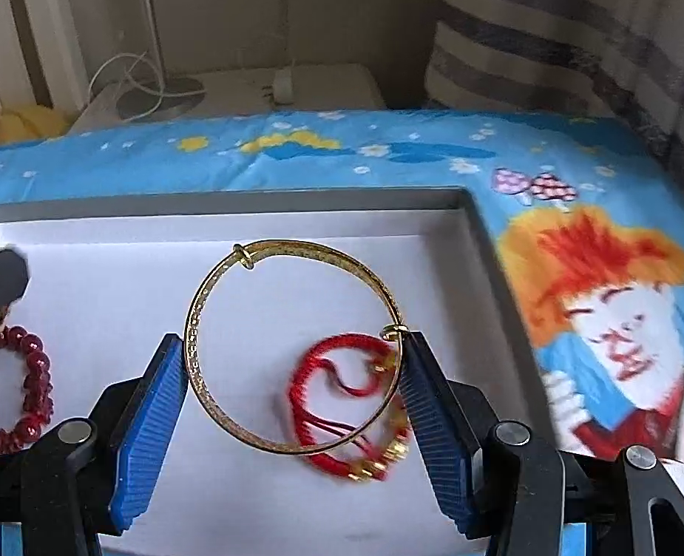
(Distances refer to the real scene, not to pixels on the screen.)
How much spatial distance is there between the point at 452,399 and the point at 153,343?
0.152m

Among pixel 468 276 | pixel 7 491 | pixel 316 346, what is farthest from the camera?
pixel 468 276

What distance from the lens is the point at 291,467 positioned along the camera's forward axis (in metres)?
0.161

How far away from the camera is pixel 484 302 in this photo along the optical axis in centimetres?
20.4

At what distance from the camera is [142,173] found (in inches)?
10.89

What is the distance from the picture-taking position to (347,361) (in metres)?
0.192

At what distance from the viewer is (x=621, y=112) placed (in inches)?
14.97

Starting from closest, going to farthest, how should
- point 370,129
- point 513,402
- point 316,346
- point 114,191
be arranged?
point 513,402, point 316,346, point 114,191, point 370,129

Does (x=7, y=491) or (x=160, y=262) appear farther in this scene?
(x=160, y=262)

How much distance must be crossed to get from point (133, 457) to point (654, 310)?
260mm

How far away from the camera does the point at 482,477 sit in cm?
7.0

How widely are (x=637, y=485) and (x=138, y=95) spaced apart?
2.594 feet

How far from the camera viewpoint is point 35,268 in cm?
21.9

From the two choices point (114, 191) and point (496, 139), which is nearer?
point (114, 191)

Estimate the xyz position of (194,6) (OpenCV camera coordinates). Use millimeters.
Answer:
(-247, -468, 657)

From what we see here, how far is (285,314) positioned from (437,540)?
0.119m

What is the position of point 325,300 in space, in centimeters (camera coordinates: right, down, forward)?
(-0.8, 1.1, 21.6)

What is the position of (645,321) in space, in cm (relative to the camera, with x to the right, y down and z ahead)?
(16.8, 2.8, 21.1)

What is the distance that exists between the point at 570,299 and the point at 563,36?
0.382m

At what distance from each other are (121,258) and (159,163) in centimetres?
8.7

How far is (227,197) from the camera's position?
22.4cm

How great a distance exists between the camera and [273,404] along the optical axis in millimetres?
178
